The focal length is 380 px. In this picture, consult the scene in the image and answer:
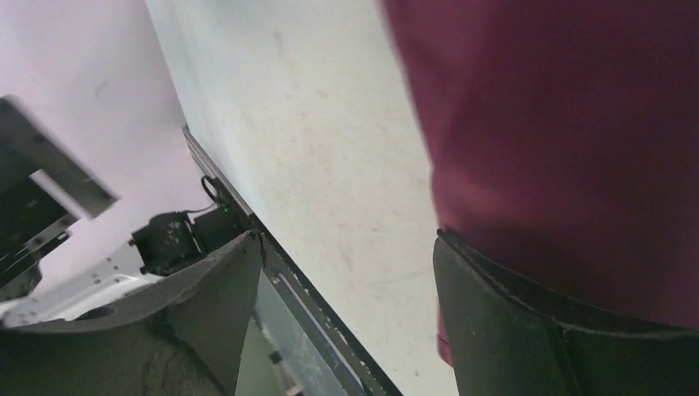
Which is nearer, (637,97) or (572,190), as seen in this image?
(637,97)

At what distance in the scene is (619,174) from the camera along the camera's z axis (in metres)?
0.099

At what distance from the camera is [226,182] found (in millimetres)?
616

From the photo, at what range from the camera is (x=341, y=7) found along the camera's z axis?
178mm

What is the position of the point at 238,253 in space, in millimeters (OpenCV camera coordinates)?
(-34, 17, 118)

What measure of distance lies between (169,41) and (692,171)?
0.638 metres

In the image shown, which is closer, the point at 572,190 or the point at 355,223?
the point at 572,190

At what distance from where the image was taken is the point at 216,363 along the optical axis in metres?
0.098

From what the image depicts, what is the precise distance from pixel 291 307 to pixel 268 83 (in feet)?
1.196

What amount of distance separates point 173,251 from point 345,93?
1.456 ft

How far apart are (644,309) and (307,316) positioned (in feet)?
1.448

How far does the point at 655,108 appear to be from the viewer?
0.287 feet

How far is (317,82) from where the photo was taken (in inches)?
8.95

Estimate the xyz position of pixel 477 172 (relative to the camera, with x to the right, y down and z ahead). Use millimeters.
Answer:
(45, -9, 134)

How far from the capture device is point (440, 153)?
147mm

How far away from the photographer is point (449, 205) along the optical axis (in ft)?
0.497

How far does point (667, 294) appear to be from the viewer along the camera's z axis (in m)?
0.101

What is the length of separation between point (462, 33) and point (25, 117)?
0.982 feet

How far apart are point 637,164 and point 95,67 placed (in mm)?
818

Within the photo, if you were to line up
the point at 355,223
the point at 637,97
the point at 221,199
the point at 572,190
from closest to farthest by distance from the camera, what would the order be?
the point at 637,97
the point at 572,190
the point at 355,223
the point at 221,199

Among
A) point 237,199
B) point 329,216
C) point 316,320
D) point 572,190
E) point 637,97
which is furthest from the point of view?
point 237,199

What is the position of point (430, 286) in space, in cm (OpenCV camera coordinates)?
(4.5, 4.9, 21.3)

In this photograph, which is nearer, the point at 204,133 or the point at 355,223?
the point at 355,223
